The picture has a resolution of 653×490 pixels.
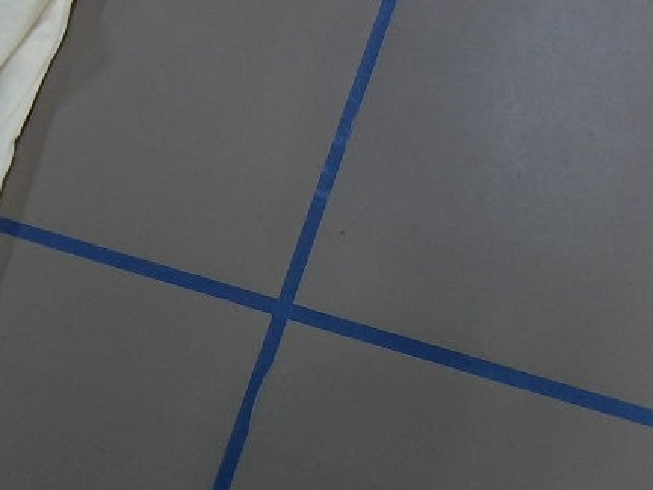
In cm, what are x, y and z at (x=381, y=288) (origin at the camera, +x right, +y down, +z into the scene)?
(3.5, 2.7, 43.6)

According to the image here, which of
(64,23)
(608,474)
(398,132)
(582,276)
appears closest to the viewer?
(608,474)

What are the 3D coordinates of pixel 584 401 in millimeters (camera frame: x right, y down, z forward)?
(152, 92, 405)

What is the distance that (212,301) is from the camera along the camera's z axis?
0.447 m

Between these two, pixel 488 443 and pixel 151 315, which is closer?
pixel 488 443

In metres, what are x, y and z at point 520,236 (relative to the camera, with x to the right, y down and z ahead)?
(0.122, -0.005, 0.433)

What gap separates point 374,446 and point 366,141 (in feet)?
0.633

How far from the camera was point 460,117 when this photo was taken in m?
0.456

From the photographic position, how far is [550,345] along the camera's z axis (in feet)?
1.362

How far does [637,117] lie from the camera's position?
0.442 m

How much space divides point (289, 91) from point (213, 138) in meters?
0.060

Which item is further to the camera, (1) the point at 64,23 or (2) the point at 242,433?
(1) the point at 64,23

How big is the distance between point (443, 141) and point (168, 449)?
0.843 ft

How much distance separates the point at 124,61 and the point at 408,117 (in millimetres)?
203

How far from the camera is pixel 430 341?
0.424 metres

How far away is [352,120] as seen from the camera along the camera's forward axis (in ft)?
1.524

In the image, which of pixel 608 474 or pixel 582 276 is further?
pixel 582 276

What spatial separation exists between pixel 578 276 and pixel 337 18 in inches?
9.38

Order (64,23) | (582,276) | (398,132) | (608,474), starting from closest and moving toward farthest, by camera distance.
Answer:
(608,474) < (582,276) < (398,132) < (64,23)

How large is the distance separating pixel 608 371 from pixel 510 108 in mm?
178

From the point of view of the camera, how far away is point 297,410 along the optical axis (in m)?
0.424

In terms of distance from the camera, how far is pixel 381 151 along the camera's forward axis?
457 mm

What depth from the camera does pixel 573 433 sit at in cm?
40.2
